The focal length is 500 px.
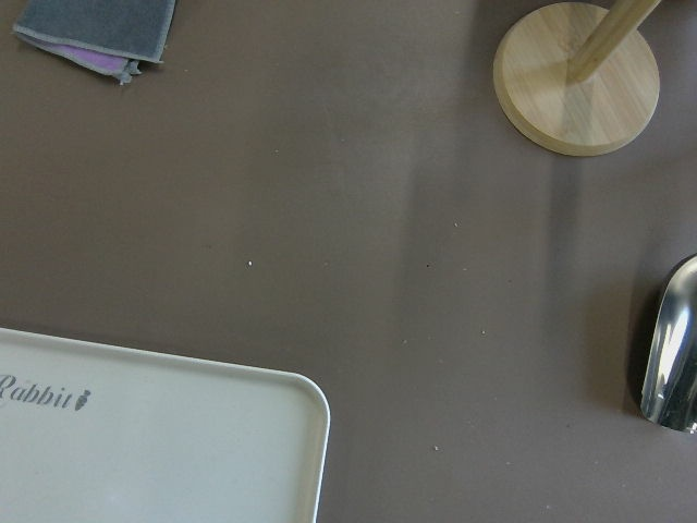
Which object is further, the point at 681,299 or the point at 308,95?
the point at 308,95

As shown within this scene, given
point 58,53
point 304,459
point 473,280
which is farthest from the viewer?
point 58,53

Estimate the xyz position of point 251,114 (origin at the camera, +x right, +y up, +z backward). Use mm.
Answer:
(-88, 129, -449)

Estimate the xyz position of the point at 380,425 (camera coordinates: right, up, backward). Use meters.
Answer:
(0.024, -0.130, -0.395)

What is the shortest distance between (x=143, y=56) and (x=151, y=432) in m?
0.32

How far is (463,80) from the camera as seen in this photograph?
0.46m

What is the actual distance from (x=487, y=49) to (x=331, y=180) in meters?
0.19

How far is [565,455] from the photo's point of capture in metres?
0.39

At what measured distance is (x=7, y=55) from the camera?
45.8 centimetres

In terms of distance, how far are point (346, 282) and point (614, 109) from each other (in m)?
0.28

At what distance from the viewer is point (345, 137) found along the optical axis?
0.45 meters

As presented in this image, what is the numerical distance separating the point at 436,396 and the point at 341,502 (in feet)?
0.36

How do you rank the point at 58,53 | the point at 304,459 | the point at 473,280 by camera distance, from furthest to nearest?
the point at 58,53
the point at 473,280
the point at 304,459

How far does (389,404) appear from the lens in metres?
0.40

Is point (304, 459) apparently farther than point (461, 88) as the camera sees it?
No

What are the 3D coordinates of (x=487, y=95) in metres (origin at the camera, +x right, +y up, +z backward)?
(0.125, 0.149, -0.458)

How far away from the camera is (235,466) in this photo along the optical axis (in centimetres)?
38.4

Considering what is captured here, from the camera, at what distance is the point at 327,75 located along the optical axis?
459 mm

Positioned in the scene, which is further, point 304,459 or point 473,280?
point 473,280

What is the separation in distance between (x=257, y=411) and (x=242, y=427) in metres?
0.02

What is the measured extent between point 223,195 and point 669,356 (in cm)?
38.0

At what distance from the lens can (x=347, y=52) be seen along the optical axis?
0.47 m

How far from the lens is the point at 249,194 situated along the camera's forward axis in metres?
0.43
